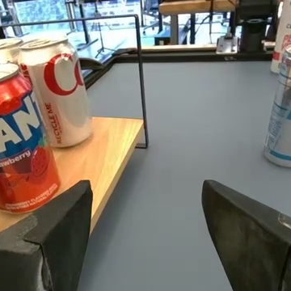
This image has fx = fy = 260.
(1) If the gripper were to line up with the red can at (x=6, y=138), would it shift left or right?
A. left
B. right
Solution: A.
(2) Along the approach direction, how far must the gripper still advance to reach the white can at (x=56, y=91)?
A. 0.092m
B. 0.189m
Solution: B.
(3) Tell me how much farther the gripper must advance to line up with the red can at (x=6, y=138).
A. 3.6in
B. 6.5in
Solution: A.
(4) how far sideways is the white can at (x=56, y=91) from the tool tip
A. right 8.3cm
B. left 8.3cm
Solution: B.
